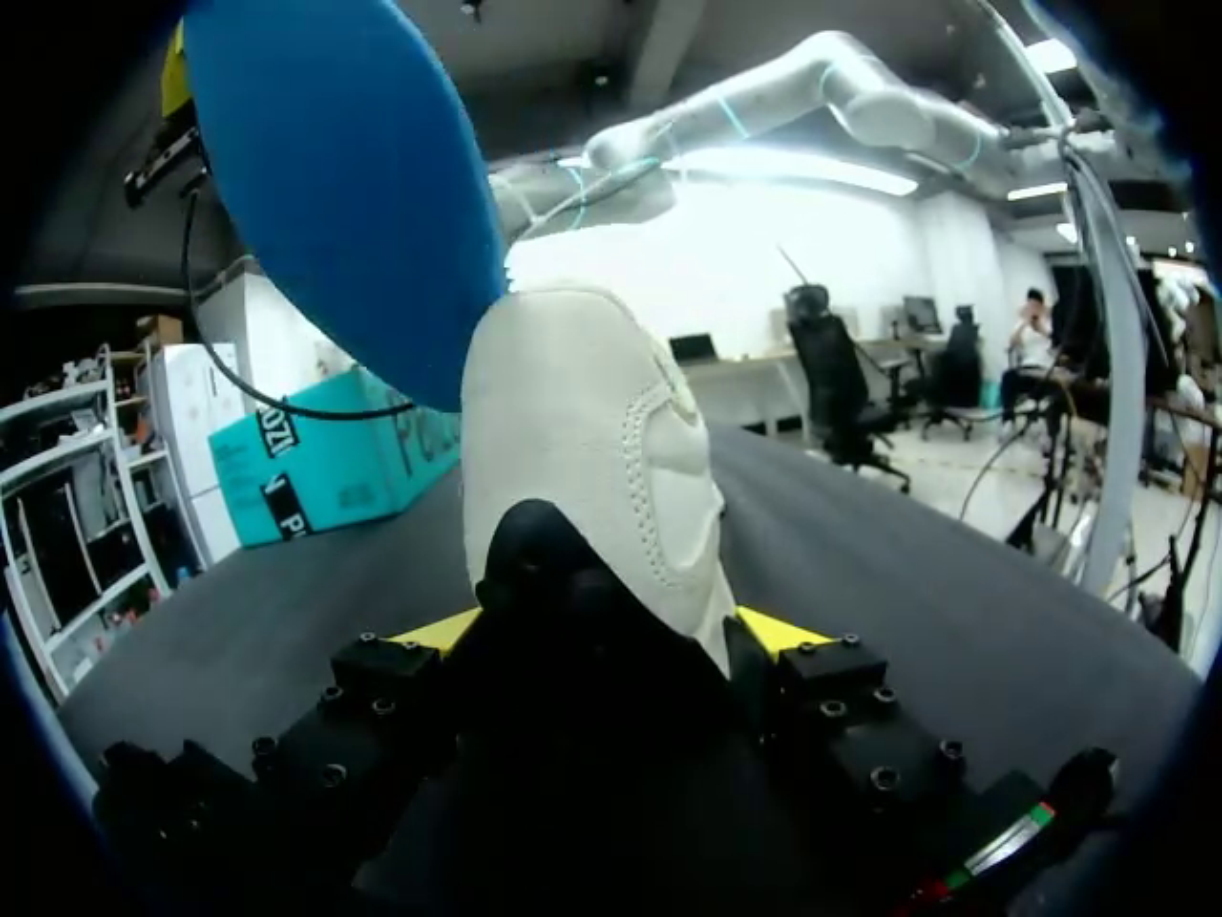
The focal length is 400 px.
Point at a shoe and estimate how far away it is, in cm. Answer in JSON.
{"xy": [583, 421], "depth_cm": 8.0}
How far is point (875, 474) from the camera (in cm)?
199.2
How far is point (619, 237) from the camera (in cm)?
290.3
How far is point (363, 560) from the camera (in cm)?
27.2
